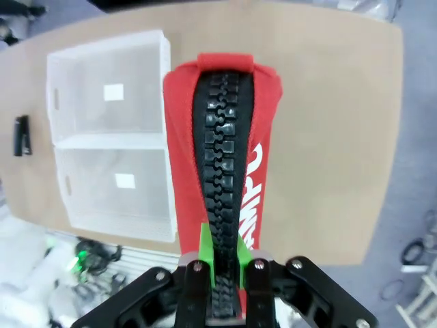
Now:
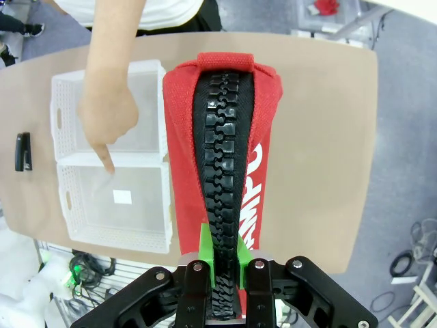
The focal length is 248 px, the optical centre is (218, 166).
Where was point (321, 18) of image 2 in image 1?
out of view
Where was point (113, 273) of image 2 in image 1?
[120, 259]
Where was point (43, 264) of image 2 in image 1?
[48, 249]
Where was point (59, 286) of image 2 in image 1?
[65, 273]
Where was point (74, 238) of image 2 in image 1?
[76, 226]
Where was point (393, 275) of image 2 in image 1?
[404, 263]
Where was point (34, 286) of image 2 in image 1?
[38, 274]
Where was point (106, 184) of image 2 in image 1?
[107, 168]
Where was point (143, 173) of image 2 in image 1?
[146, 155]
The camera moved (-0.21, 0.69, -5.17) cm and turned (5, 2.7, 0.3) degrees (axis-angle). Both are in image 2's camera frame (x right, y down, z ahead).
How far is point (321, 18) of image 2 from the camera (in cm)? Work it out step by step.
Same point in image 1: out of view, so can't triangulate
Depth by eye ≈ 119.0 cm
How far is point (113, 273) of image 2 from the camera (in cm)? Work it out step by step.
Same point in image 1: (120, 259)
Lens distortion: too large to triangulate
Depth by eye ≈ 83.1 cm
